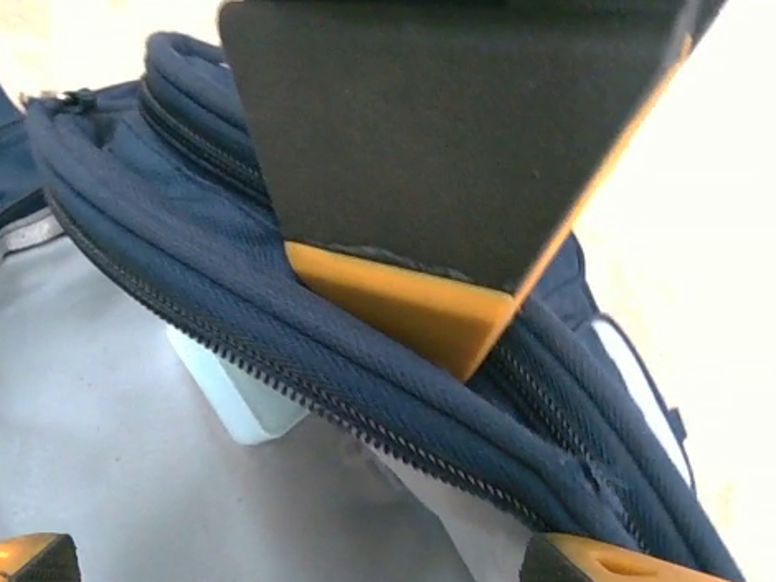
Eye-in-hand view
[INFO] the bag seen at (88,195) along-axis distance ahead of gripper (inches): 1.4
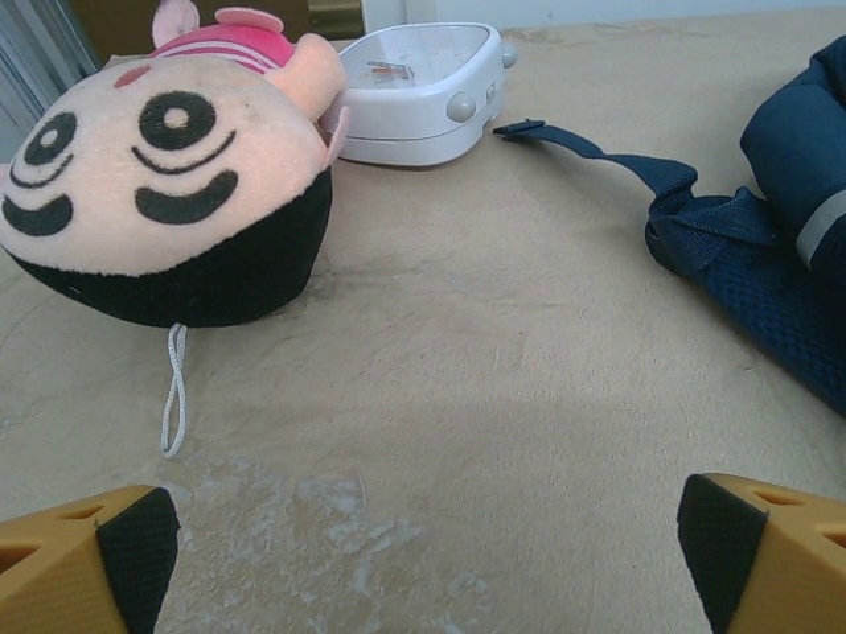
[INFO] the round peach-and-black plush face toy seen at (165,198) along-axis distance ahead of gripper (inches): 3.3
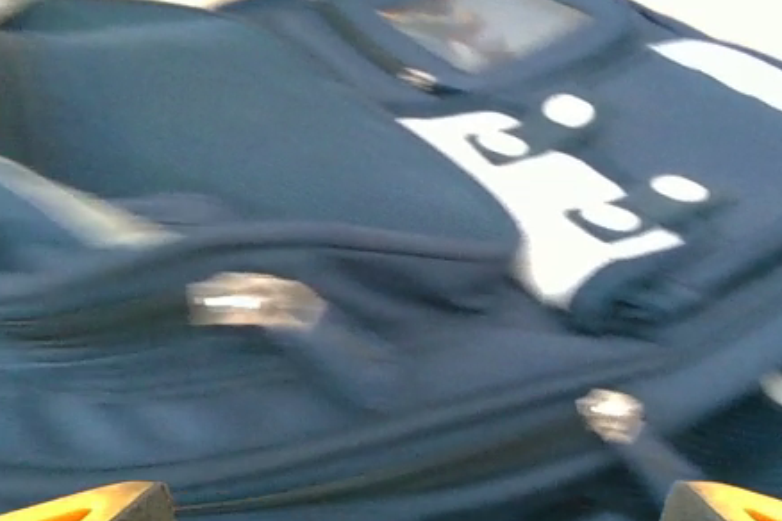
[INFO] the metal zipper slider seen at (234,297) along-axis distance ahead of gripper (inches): 1.9
